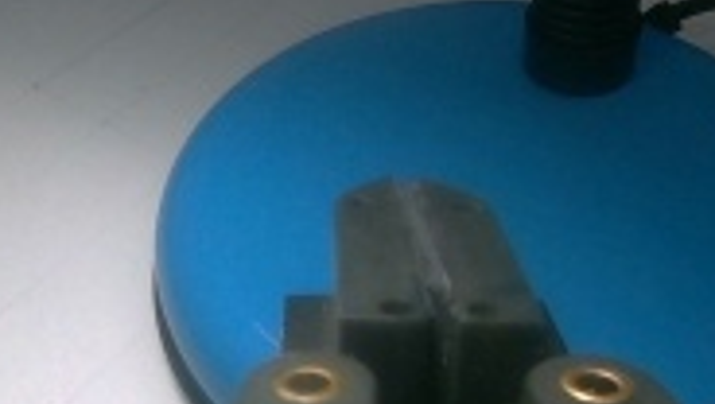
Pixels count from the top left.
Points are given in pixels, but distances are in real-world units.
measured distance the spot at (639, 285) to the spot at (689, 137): 0.04 metres.
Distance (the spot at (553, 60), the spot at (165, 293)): 0.09 metres.
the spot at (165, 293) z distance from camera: 0.16 metres.
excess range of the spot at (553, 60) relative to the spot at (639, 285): 0.04 metres.
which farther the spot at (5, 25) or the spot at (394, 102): The spot at (5, 25).
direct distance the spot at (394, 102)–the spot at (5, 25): 0.15 metres.
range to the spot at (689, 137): 0.17 metres.
